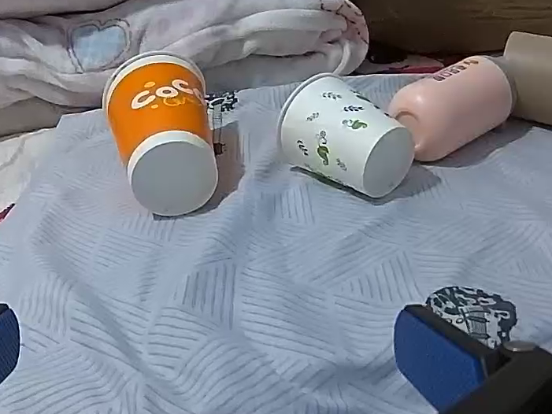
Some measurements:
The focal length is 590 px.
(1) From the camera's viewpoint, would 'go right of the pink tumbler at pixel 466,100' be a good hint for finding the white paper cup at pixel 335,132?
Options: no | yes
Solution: no
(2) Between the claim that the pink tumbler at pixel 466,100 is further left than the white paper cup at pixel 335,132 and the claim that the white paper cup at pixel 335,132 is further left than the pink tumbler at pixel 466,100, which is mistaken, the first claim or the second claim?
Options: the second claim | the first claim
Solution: the first claim
